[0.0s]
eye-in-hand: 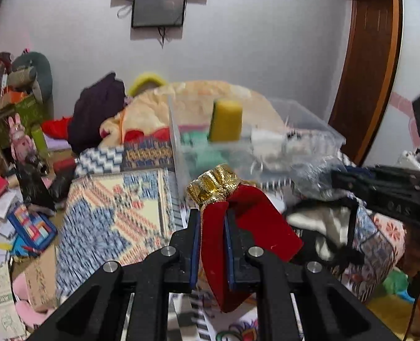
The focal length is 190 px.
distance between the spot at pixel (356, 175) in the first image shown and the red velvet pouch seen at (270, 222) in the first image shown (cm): 10.4
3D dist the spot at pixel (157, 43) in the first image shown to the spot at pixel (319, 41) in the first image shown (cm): 169.0
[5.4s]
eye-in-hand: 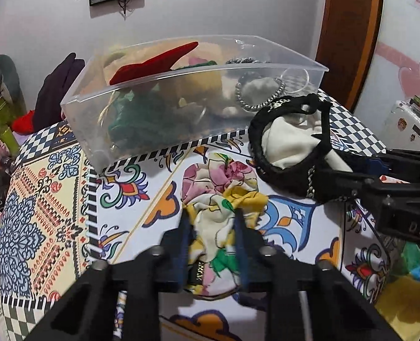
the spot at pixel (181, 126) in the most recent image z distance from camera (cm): 16.1
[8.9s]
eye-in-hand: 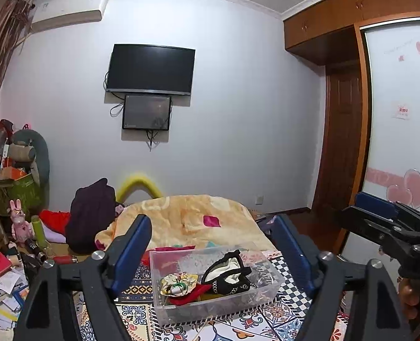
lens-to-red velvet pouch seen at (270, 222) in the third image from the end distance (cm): 12.7
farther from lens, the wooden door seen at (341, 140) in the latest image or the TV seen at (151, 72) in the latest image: wooden door
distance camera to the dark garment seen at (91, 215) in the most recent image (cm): 78.5
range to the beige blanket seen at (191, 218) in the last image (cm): 91.5
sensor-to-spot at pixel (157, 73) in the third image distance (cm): 139.8
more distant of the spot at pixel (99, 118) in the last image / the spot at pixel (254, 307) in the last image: spot at pixel (99, 118) in the last image
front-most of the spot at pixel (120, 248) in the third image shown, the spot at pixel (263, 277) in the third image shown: spot at pixel (120, 248) in the third image shown
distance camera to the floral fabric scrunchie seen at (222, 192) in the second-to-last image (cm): 12.2
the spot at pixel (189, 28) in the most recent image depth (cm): 143.2
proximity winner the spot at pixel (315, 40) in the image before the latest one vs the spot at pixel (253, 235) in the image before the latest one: spot at pixel (253, 235) in the image before the latest one
